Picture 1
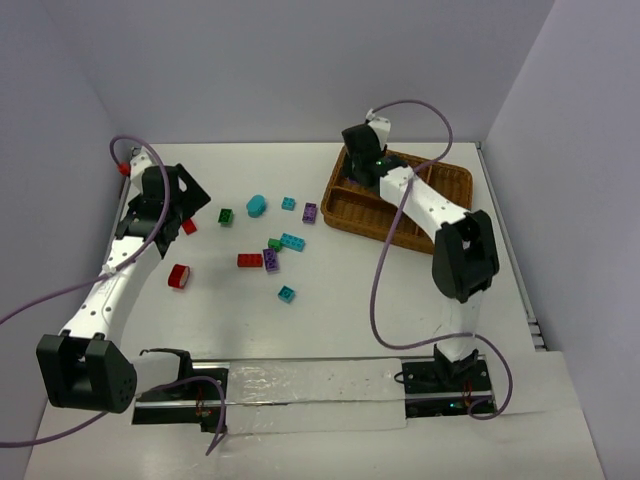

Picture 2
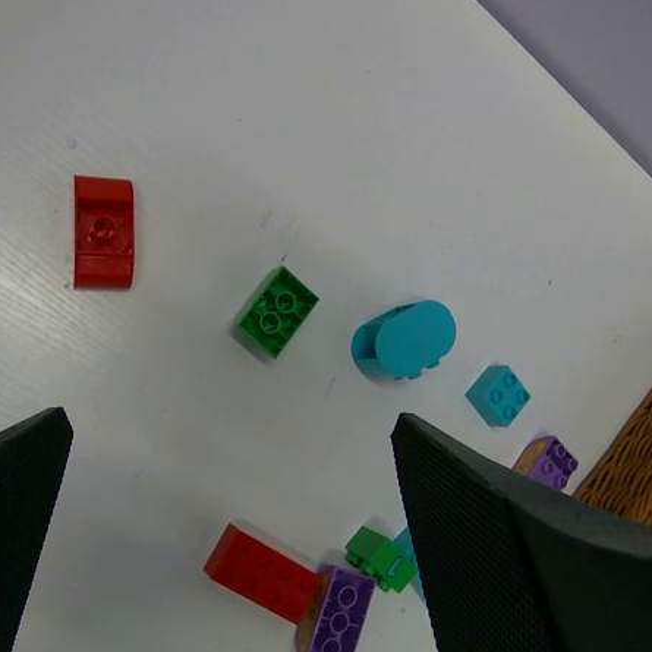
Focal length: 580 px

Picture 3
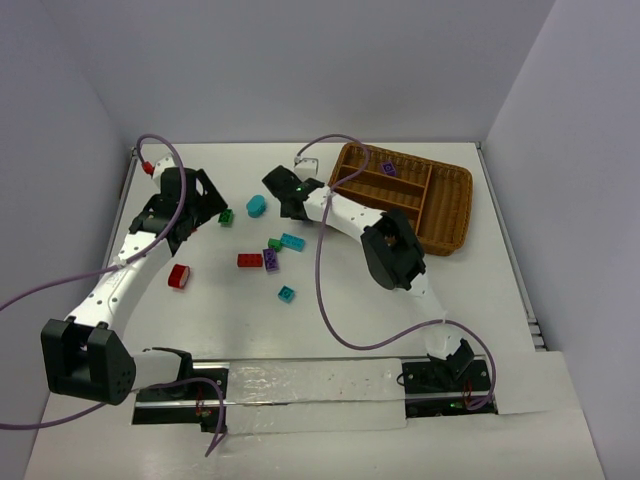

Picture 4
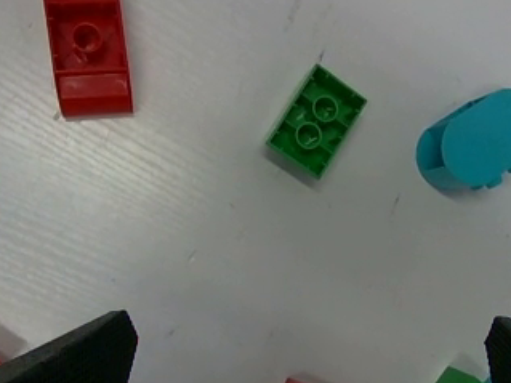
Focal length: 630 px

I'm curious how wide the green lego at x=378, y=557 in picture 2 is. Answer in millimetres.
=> 24 millimetres
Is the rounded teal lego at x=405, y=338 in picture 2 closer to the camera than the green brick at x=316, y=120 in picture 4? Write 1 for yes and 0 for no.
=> 0
